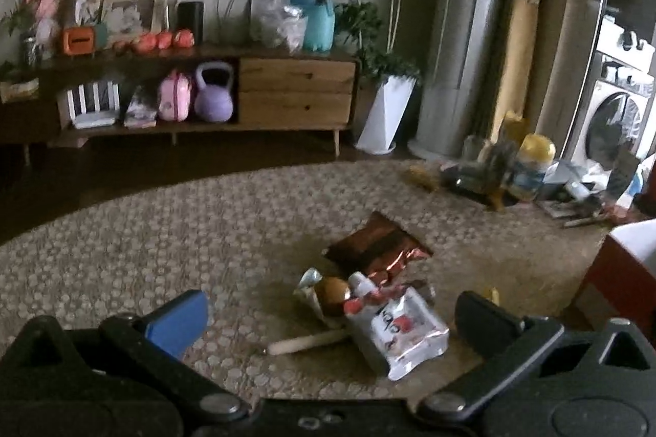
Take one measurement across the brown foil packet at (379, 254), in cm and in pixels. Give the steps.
Physical size ≈ 6.5 cm
Edge pixels: (359, 228), (397, 277)
Size in pixels = √((397 − 359)² + (277 − 228)²) = 62 px
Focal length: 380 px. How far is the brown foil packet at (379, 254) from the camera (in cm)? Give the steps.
Distance = focal length × physical size ÷ size in pixels = 380 × 6.5 ÷ 62 = 39.8 cm
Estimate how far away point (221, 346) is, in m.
0.305
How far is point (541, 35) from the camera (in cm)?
141.8
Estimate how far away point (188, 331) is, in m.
0.117
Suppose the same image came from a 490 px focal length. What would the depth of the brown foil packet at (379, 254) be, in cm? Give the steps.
Distance = focal length × physical size ÷ size in pixels = 490 × 6.5 ÷ 62 = 51.4 cm
